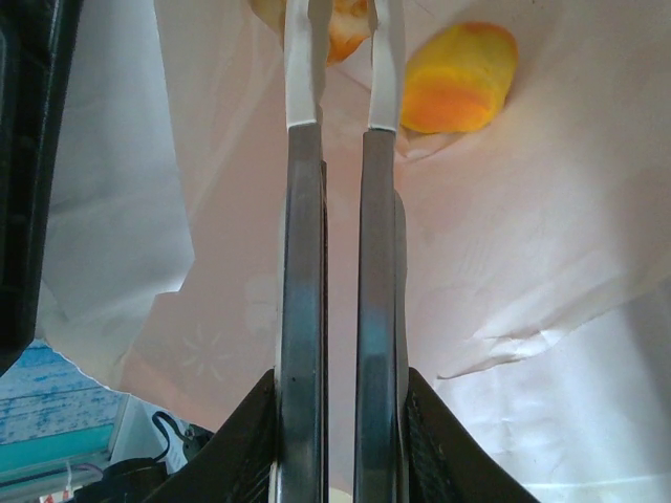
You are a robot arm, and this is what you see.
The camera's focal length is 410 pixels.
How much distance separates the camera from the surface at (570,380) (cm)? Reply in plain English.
I'd estimate 22.8 centimetres.
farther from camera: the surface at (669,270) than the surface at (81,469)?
No.
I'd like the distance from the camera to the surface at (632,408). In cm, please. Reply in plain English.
Its depth is about 20.7 centimetres.
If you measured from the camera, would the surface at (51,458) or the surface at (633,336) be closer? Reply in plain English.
Should be the surface at (633,336).
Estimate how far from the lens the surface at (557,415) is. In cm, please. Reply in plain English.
The surface at (557,415) sits about 23.1 centimetres away.
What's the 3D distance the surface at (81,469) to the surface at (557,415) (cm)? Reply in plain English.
I get 71.4 centimetres.
